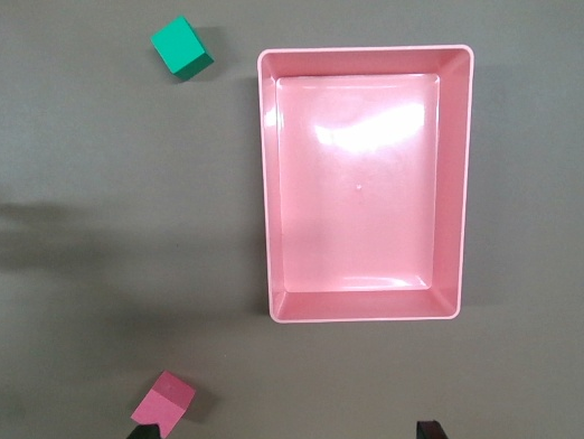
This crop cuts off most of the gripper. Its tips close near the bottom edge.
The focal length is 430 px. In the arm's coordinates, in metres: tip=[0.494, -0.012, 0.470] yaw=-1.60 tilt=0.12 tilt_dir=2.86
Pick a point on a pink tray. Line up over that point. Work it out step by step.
Pink tray: at (363, 308)
Spot straight below the gripper: (316, 237)
Gap right in the picture ≈ 0.062 m
Gap up in the picture ≈ -0.086 m
Picture right, in the arm's axes = (cos(yaw), sin(yaw)) = (cos(-1.60), sin(-1.60)) = (-0.029, -1.000)
Picture up, in the arm's axes = (-sin(yaw), cos(yaw)) = (1.000, -0.029)
Move = gap right · picture right + gap up · picture up = 0.062 · (-0.029, -1.000) + (-0.086) · (1.000, -0.029) = (-0.088, -0.060) m
New position = tip + move = (0.494, -0.012) + (-0.088, -0.060) = (0.406, -0.072) m
Distance to move = √((-0.088)² + (-0.060)²) = 0.107 m
Lined up before moving (within 0.02 m)? 0.107 ≥ 0.02, so no
